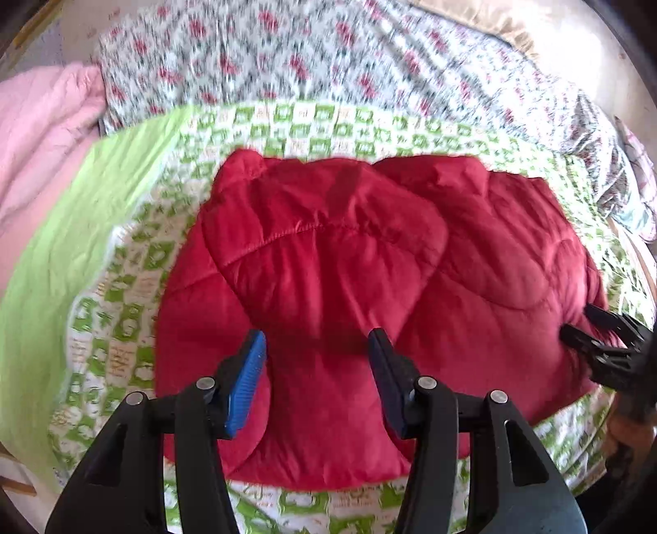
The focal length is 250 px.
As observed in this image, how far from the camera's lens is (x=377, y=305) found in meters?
0.139

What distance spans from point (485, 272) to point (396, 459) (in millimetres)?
129

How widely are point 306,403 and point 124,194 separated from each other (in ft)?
1.496

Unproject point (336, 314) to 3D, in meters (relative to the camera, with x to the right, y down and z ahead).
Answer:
(0.011, 0.025, 0.137)

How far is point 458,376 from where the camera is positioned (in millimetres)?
115

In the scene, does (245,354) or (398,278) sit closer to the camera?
(245,354)

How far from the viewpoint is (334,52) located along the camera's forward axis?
0.352 meters

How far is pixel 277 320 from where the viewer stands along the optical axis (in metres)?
0.138

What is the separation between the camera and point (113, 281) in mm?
243

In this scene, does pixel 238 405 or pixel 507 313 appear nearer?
pixel 238 405

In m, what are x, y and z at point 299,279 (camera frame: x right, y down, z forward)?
(-0.011, 0.006, 0.149)

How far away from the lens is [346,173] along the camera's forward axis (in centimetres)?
21.1

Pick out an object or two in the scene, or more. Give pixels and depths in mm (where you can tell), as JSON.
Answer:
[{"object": "plain light green strip", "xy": [61, 246]}, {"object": "green-and-white patterned sheet", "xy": [122, 328], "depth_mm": 207}, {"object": "red quilted jacket", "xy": [349, 267], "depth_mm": 152}]

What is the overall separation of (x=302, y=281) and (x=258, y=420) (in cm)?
8.3

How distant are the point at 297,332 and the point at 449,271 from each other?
4.02 inches

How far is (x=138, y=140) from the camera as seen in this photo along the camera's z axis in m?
0.394

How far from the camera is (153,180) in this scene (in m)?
0.365

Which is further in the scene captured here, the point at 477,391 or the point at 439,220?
the point at 439,220
